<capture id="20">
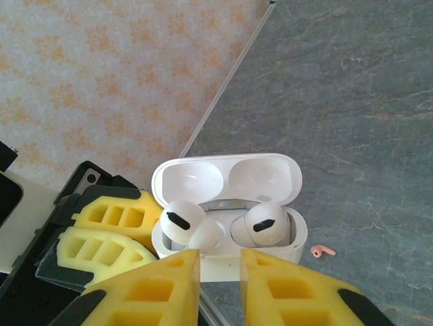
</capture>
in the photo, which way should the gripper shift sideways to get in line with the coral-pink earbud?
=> right
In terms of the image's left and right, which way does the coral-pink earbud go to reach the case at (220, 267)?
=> left
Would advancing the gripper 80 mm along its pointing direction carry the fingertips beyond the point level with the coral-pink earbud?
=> no
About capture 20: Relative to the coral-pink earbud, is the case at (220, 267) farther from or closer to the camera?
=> closer
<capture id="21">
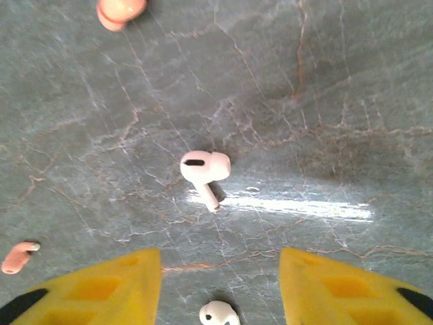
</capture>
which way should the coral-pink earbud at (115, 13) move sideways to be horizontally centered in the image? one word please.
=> right
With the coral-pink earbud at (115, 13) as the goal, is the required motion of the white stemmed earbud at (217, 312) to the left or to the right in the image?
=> left
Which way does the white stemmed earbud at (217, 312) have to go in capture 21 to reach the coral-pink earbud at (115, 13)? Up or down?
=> up
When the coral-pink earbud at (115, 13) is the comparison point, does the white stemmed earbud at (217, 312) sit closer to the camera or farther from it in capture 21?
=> farther
